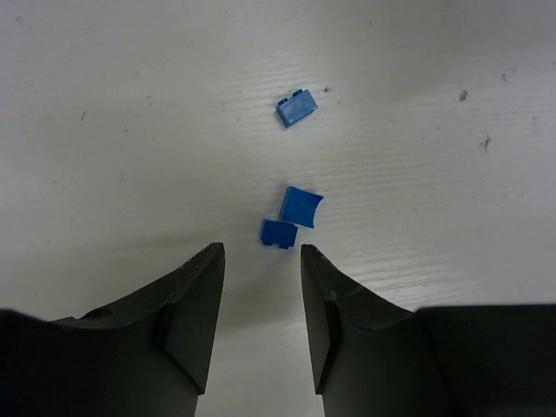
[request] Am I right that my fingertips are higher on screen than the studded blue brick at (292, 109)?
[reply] No.
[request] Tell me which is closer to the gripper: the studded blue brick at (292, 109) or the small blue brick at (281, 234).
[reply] The small blue brick.
